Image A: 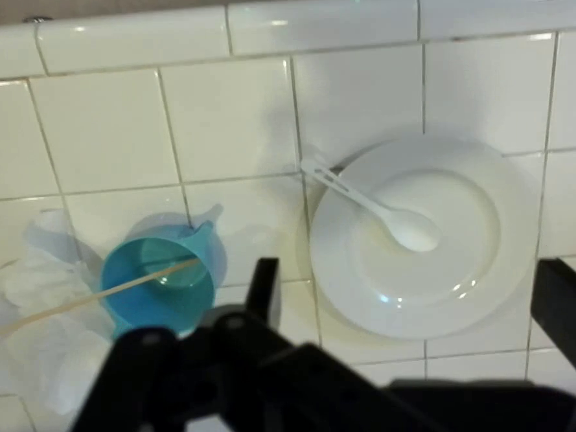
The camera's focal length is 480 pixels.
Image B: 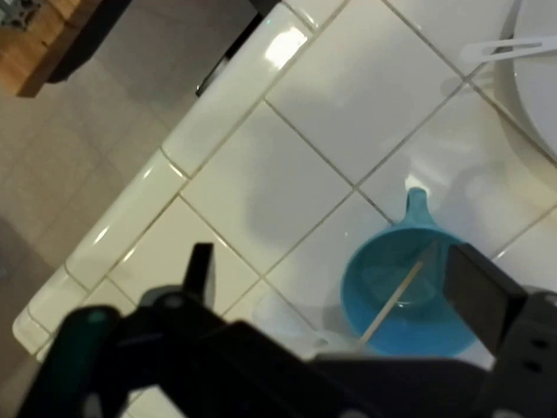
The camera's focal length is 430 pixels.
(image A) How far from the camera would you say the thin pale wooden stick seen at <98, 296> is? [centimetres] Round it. 41 centimetres
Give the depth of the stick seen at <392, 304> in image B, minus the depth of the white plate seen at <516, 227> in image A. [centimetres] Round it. -11 centimetres
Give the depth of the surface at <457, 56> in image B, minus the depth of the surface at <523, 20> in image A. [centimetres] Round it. -6 centimetres
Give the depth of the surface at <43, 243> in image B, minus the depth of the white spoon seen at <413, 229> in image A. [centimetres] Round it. 105 centimetres
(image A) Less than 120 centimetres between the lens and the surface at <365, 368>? Yes
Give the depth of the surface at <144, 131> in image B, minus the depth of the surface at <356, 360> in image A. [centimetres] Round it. 83 centimetres
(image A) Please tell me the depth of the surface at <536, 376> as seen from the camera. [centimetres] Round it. 51 centimetres
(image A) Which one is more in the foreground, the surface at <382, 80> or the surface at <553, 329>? The surface at <553, 329>
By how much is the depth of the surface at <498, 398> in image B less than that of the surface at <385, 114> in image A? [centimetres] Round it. 33 centimetres
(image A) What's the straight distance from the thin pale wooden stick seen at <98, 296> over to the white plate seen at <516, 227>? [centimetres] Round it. 37 centimetres
